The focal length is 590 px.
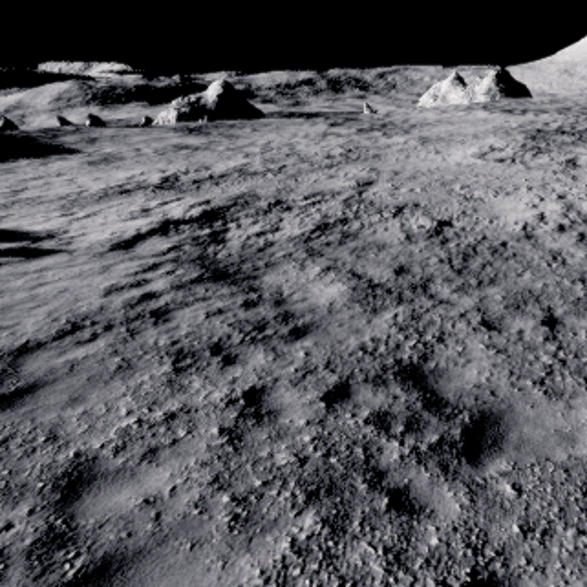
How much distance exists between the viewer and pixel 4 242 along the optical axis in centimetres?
1818

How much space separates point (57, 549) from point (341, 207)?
1612 centimetres

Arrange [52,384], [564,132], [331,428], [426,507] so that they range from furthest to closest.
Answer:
[564,132] > [52,384] > [331,428] > [426,507]

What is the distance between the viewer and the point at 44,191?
29.1 meters

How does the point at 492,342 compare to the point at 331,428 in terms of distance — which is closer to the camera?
the point at 331,428

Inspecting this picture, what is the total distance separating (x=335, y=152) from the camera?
1431 inches

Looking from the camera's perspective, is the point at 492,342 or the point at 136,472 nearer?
the point at 136,472

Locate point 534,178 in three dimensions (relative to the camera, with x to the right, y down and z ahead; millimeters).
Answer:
(9630, -4591, 22259)

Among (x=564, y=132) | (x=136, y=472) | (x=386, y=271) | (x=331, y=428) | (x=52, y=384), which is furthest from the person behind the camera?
(x=564, y=132)

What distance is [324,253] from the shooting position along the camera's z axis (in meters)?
14.6

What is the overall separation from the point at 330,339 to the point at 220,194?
16341 millimetres

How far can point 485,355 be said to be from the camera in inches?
319

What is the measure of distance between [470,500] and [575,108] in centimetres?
6862

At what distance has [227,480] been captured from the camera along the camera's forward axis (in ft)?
18.8

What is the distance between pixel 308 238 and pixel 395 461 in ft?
35.7

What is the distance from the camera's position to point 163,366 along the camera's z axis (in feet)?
28.3

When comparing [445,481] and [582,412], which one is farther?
[582,412]

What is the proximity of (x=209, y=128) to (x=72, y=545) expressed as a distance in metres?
61.7

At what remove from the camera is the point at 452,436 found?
6.16m

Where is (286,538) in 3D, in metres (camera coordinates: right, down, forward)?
(-0.04, 2.05, 4.84)

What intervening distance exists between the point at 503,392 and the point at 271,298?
550 centimetres

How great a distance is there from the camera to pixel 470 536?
15.1 feet

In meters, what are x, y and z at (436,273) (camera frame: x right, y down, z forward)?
(3.07, -0.42, 12.16)
